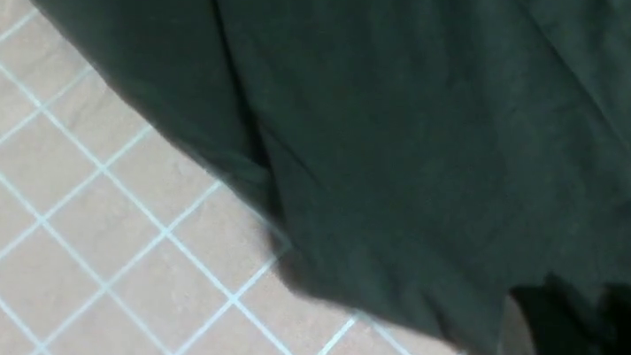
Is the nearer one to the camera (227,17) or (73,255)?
(73,255)

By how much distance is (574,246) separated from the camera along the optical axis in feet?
1.366

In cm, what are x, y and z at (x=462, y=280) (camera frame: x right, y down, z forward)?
(7.2, 5.0, 40.3)

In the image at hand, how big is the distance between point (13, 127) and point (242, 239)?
0.441ft

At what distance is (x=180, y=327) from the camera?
38.6 cm

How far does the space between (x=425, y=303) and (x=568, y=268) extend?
0.249ft

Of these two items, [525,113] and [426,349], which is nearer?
[426,349]

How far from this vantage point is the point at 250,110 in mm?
427

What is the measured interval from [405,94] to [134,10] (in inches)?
6.21

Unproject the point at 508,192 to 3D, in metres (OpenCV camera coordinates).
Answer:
(0.100, 0.008, 0.423)

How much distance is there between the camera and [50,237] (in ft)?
1.296

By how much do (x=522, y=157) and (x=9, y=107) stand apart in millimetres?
273

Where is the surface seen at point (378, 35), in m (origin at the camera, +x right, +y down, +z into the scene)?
(0.035, -0.080, 0.449)

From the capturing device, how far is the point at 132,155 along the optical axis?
16.28 inches

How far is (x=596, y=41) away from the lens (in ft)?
1.504

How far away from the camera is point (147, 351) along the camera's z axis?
1.250 ft

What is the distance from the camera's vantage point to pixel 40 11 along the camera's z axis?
437 millimetres

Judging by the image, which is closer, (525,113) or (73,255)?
(73,255)

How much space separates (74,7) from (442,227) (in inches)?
9.19

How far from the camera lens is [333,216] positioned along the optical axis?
40.6 centimetres

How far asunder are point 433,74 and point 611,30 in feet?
0.352
